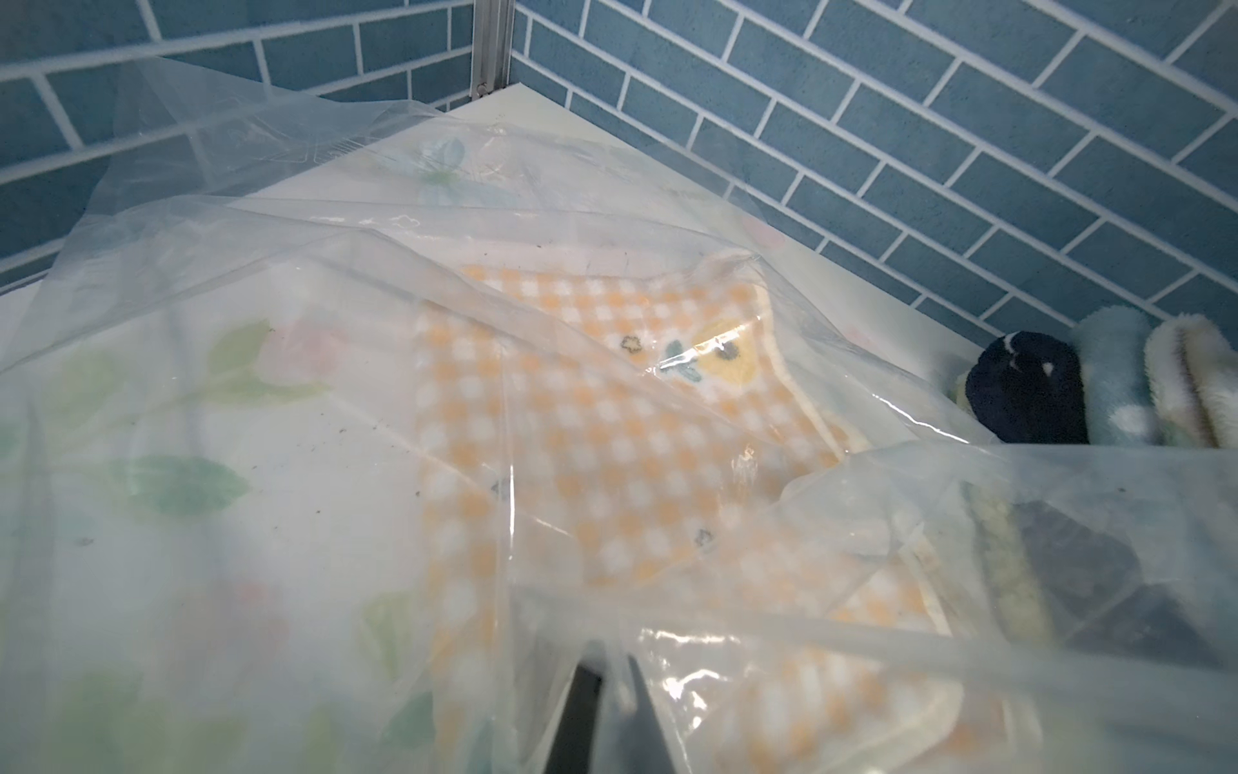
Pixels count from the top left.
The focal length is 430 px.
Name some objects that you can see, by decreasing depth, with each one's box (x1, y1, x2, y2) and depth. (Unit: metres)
1. navy blue rolled towel: [965, 332, 1088, 444]; 0.321 m
2. orange checkered towel: [415, 259, 961, 771]; 0.220 m

